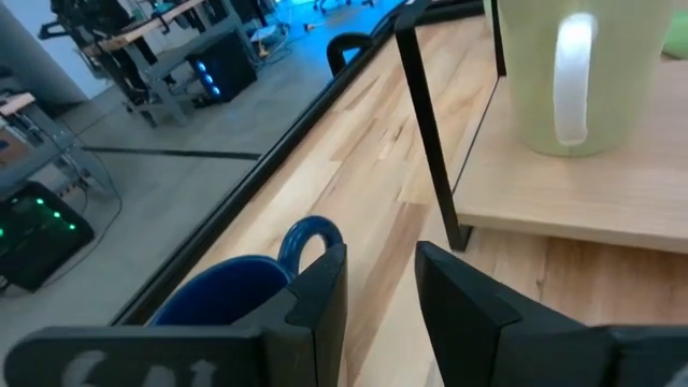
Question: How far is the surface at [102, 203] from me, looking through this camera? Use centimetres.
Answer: roughly 265.6 centimetres

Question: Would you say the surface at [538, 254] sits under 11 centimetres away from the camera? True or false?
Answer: false

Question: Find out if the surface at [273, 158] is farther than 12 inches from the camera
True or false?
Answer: true

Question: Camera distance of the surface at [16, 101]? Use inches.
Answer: roughly 83.9 inches

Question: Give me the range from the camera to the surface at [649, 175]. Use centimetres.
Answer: roughly 21.9 centimetres

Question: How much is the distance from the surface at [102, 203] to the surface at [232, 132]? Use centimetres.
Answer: roughly 112.6 centimetres

